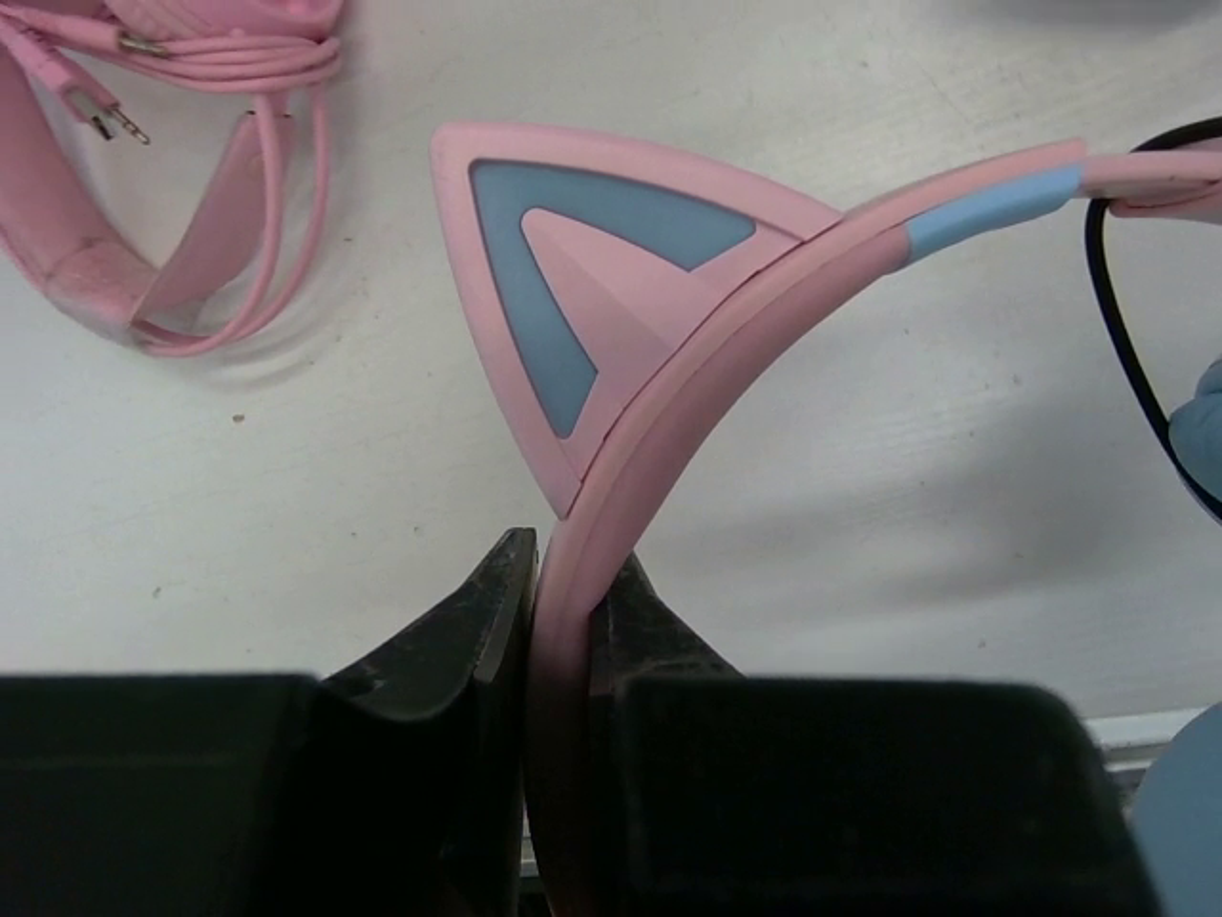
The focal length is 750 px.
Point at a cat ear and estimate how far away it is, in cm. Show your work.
Location: (596, 247)
Edges: (443, 126), (678, 345)
Apparent size = √((678 − 443)² + (345 − 126)²) = 321 px
Actual size ≈ 4.1 cm
Depth = focal length × actual size ÷ apparent size = 750 × 4.1 ÷ 321 = 9.6 cm
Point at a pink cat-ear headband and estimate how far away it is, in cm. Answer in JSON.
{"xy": [638, 277], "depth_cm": 9.7}
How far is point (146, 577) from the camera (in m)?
0.402
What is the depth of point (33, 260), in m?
0.314
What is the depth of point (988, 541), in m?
0.279
